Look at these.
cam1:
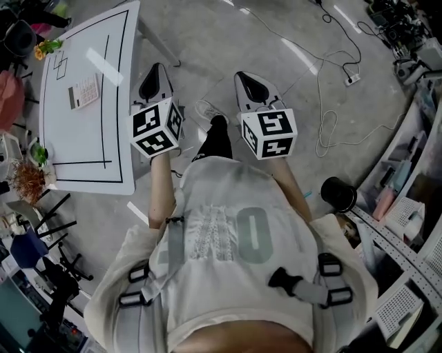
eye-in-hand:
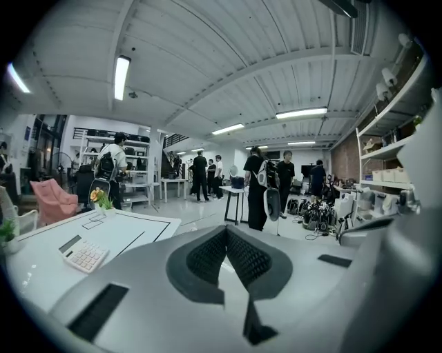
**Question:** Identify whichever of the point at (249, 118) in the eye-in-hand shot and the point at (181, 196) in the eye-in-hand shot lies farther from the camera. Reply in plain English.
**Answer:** It would be the point at (181, 196) in the eye-in-hand shot.

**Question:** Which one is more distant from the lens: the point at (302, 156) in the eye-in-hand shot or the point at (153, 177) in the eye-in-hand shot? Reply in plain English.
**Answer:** Probably the point at (302, 156) in the eye-in-hand shot.

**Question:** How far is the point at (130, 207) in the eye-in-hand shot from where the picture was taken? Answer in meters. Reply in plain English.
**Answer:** Its depth is about 1.78 m.

